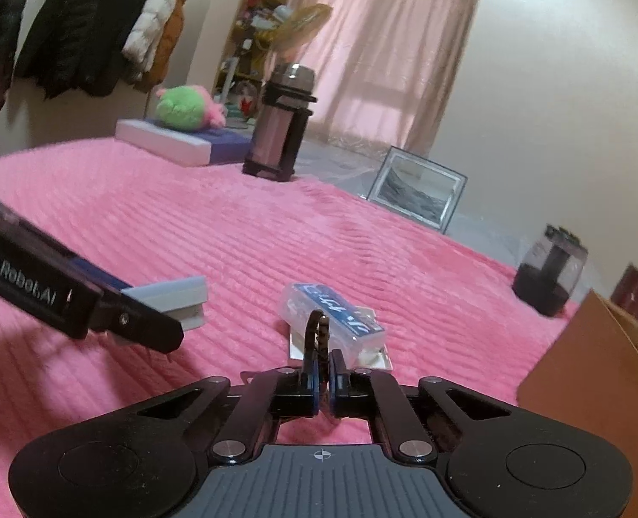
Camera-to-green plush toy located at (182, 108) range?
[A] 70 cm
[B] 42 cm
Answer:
[A]
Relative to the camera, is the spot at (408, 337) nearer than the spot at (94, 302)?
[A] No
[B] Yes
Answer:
[A]
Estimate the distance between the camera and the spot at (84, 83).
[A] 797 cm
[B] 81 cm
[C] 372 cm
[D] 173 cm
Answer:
[B]
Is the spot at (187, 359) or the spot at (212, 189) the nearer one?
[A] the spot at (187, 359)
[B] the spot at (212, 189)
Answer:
[A]
